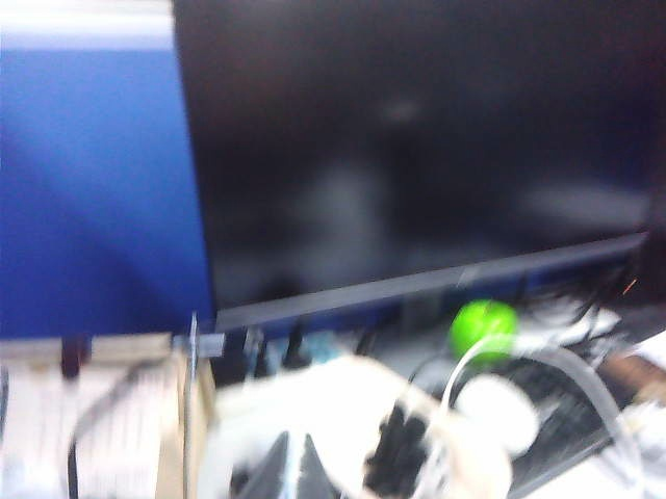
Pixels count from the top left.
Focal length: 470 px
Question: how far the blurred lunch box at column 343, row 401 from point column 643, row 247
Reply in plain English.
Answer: The estimated distance from point column 643, row 247 to the blurred lunch box at column 343, row 401 is 0.540 m.

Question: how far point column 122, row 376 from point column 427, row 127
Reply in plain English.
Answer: The estimated distance from point column 427, row 127 to point column 122, row 376 is 0.383 m.

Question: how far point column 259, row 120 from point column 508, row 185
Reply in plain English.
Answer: The estimated distance from point column 508, row 185 to point column 259, row 120 is 0.309 m.

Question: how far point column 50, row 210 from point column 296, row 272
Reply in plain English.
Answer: The estimated distance from point column 296, row 272 to point column 50, row 210 is 0.277 m.

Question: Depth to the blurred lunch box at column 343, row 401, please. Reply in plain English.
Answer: Judging by eye, the blurred lunch box at column 343, row 401 is 0.461 m from the camera.

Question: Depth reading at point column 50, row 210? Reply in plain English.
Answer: Relative to the camera, point column 50, row 210 sits at a depth of 0.515 m.

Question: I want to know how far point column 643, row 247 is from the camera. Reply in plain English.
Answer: The scene depth at point column 643, row 247 is 0.714 m.

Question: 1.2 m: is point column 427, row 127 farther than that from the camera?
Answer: no

